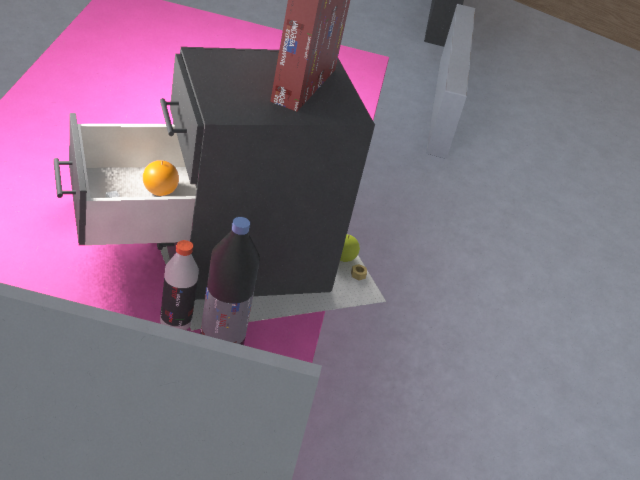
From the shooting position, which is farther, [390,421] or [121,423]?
[390,421]

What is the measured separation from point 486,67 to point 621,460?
7.525 feet

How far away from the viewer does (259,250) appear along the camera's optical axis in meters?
1.865

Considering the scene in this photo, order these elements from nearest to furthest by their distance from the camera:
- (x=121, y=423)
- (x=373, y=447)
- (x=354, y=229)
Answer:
(x=121, y=423) → (x=373, y=447) → (x=354, y=229)

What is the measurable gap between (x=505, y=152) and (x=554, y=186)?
26.3 centimetres

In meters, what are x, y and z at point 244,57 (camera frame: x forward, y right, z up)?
(1.846, -0.150, 0.363)

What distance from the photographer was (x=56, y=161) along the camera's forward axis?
5.966ft

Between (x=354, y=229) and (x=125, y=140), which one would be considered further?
(x=354, y=229)

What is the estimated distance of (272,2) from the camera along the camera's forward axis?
455.7 centimetres

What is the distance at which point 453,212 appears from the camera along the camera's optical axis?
11.368ft

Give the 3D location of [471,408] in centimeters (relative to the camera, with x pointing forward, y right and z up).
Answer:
(271.8, 44.4, -49.3)

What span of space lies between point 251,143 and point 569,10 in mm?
3773

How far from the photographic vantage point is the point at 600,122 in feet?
13.846

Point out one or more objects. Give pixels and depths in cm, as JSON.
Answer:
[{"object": "bottle", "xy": [179, 288], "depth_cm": 175.5}]

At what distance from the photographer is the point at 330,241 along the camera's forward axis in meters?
1.902

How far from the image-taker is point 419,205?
3460 millimetres

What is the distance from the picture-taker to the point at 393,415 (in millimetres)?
2642

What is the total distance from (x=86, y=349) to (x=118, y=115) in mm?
1355
